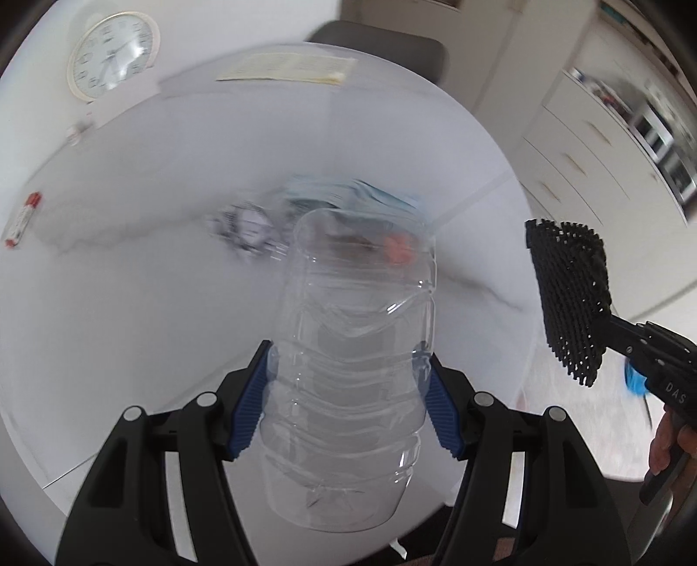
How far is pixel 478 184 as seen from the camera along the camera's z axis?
0.372 metres

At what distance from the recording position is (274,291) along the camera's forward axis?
0.264 m

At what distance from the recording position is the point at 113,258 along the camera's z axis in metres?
0.254

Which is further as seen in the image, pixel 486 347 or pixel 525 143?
pixel 525 143

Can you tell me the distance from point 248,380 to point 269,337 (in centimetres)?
16.3

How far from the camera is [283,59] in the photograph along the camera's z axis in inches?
20.52

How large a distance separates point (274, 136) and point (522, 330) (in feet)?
1.473

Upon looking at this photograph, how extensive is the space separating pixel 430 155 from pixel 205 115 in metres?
0.418

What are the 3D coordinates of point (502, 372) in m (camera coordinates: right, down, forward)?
(0.179, 0.100, 0.253)

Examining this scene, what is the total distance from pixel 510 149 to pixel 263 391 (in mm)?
2062

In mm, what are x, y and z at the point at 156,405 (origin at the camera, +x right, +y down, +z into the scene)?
(-187, 122, 199)

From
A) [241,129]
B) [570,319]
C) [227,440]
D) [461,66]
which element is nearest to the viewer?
[227,440]

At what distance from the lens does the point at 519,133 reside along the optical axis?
130.9 centimetres

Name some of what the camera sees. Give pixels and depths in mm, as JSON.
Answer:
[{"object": "crumpled printed wrapper", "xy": [248, 227], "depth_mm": 247}, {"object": "round white table", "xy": [130, 304], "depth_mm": 235}, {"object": "blue face mask", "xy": [348, 193], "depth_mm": 279}]

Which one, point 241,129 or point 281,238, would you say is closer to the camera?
point 281,238

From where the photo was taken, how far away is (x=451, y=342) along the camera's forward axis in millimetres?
261

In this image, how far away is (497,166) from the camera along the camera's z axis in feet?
1.337

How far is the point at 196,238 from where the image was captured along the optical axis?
0.278m
